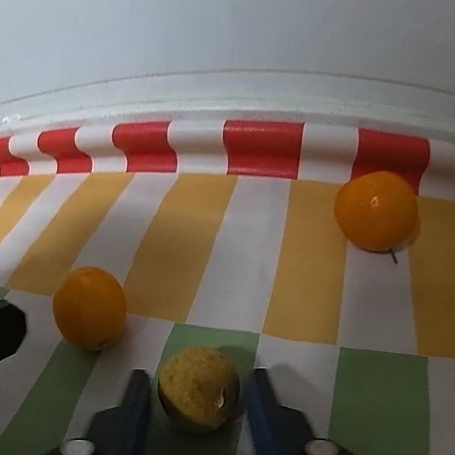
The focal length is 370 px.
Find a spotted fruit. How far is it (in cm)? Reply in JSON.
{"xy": [198, 397], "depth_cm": 11.0}
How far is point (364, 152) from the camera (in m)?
0.175
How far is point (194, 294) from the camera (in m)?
0.165
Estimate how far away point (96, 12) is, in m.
0.177
